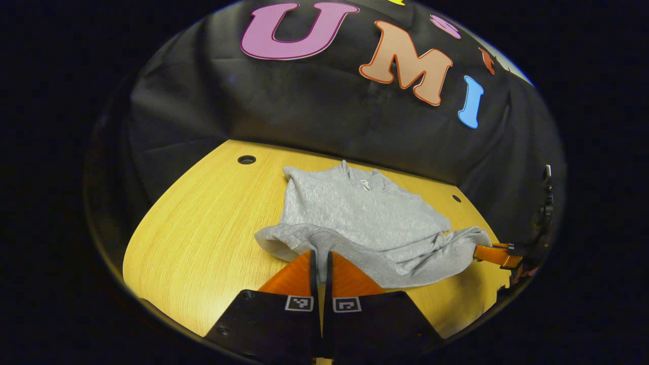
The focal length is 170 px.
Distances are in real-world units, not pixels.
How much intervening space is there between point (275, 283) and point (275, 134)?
512 mm

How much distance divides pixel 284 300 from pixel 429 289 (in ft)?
0.998

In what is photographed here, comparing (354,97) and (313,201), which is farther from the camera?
(354,97)

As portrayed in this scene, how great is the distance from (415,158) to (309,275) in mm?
614

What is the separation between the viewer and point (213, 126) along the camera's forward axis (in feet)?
1.402

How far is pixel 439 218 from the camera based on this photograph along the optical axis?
1.175ft

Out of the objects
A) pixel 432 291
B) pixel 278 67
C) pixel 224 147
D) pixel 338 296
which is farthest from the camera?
pixel 224 147

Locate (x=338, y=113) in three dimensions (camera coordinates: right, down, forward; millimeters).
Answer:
(47, -258, 454)

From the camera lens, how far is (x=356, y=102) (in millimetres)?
427

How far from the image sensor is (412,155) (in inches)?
21.42

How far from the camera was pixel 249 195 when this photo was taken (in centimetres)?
31.6

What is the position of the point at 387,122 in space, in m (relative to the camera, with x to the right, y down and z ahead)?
(0.209, -0.241, 0.468)

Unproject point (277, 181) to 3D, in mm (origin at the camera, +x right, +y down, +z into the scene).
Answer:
(-110, -14, 376)

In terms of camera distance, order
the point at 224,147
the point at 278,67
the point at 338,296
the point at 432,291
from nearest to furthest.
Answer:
the point at 338,296 < the point at 432,291 < the point at 278,67 < the point at 224,147

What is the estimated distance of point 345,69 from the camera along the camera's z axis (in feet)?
1.143

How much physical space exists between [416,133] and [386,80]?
0.238 m

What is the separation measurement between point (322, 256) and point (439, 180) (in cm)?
73.0

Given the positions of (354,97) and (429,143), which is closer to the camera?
(354,97)

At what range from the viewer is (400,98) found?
0.403 metres

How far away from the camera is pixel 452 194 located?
1.848 ft

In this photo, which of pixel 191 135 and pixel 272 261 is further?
pixel 191 135

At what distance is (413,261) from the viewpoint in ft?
0.794

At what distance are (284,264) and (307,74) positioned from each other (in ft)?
1.714
